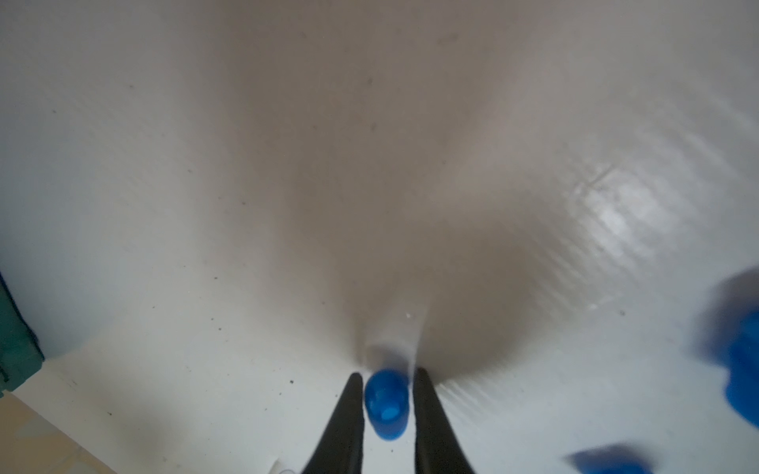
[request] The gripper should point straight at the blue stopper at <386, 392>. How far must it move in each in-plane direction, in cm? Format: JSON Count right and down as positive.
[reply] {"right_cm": -0.1, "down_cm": 0.8}
